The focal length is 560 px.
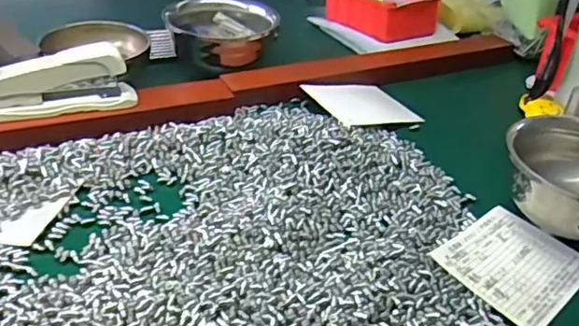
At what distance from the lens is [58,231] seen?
42.0 cm

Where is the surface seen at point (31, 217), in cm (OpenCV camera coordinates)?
(-19.2, 4.0, 42.7)

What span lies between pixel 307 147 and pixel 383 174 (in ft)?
0.23

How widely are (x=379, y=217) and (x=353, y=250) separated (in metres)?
0.05

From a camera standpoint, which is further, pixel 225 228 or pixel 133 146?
pixel 133 146

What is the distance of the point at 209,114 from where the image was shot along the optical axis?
0.56 meters

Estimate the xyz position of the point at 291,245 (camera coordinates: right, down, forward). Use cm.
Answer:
(0.2, 6.1, 41.4)

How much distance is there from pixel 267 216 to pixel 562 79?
1.279 ft

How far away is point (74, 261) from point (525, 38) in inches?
24.25

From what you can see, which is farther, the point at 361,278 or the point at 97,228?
the point at 97,228

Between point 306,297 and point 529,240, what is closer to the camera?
point 306,297

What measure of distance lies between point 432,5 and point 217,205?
0.43 m

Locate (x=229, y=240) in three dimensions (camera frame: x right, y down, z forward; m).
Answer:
(-0.044, 0.056, 0.411)

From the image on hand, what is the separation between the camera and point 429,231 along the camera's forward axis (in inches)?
17.23

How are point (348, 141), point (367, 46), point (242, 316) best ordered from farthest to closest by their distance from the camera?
1. point (367, 46)
2. point (348, 141)
3. point (242, 316)

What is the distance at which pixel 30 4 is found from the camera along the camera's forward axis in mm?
890

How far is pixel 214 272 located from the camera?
1.271 ft

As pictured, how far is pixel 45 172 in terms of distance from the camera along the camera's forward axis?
46.1 cm

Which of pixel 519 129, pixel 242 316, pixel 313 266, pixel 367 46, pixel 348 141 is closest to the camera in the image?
pixel 242 316

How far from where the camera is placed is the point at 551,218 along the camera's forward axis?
1.389 ft

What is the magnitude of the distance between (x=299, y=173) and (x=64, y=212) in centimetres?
18.6

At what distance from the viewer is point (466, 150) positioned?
0.65 meters

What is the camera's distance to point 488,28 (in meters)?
0.76
